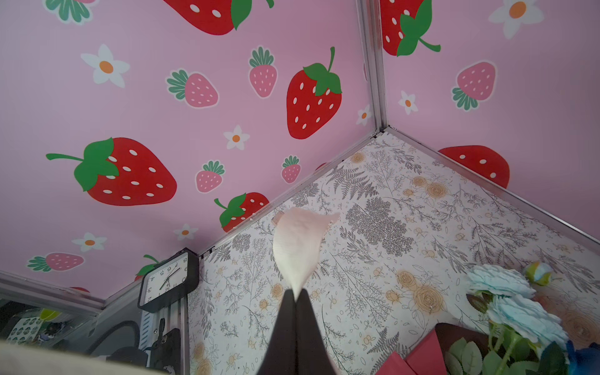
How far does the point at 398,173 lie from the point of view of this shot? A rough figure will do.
I'd estimate 534 mm.
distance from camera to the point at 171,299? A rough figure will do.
Looks like 542 mm.
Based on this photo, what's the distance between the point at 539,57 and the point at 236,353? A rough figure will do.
About 678 mm apart.
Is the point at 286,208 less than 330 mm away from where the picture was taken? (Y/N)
N
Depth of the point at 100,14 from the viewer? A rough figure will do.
335 mm, roughly.
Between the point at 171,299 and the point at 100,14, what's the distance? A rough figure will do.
That's roughly 572 mm.
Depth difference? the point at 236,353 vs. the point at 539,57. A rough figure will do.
by 128 mm
